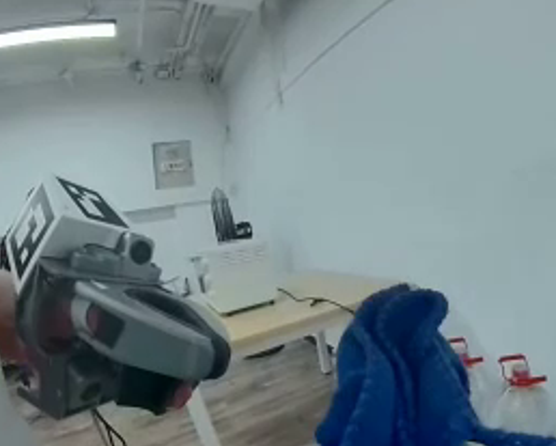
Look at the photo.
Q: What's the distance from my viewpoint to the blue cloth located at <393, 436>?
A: I'd estimate 8.0 cm.
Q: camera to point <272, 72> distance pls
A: I'd estimate 284.1 cm.
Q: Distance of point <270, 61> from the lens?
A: Its depth is about 284.2 cm.
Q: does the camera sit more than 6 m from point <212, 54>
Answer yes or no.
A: no
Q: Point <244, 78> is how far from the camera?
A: Its depth is about 354.0 cm.
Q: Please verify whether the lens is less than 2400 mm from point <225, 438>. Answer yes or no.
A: yes
